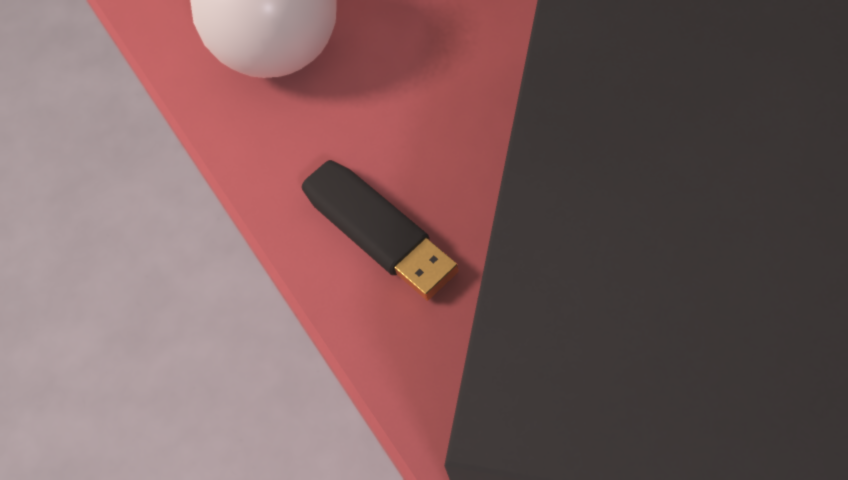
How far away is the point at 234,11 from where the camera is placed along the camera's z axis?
0.255 meters

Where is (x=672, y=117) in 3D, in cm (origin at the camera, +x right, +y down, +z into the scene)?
(5.2, -2.5, 19.1)

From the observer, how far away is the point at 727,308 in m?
0.170

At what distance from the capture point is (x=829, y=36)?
7.73 inches

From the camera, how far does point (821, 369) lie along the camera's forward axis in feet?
0.531

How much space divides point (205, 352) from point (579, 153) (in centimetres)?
82.2

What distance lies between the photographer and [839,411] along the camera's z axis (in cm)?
15.8

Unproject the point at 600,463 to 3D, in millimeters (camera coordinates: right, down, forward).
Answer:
(30, 39, 159)

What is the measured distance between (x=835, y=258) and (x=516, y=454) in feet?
0.231

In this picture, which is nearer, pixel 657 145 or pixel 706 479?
pixel 706 479

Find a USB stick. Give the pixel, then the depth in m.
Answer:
(379, 228), 0.248 m

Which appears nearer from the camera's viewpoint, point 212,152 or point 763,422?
point 763,422

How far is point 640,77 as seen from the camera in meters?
0.197

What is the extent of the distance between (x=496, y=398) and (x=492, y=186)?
102 mm

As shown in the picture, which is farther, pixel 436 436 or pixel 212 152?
pixel 212 152

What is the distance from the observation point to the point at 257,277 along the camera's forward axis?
994 millimetres

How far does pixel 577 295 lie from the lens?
0.573ft

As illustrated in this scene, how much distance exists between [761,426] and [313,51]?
0.168m
